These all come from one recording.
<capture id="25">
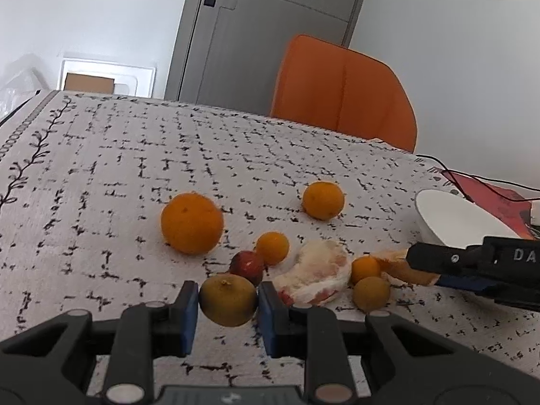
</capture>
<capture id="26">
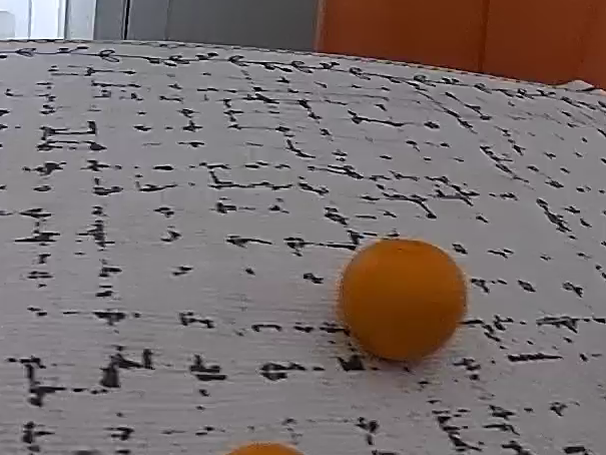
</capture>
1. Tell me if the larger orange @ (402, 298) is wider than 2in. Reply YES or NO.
NO
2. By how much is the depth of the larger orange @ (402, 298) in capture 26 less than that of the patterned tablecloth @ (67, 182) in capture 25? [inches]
2.4
